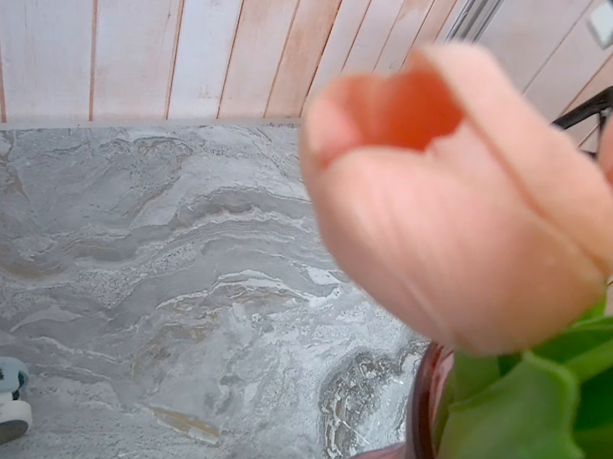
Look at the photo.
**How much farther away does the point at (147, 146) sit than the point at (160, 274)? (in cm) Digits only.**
9.3

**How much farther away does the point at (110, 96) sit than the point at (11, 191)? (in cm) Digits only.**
8.9

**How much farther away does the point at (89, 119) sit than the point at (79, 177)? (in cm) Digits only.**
6.1

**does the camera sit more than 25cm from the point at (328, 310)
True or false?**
true

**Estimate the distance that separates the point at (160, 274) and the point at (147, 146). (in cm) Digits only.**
14.8

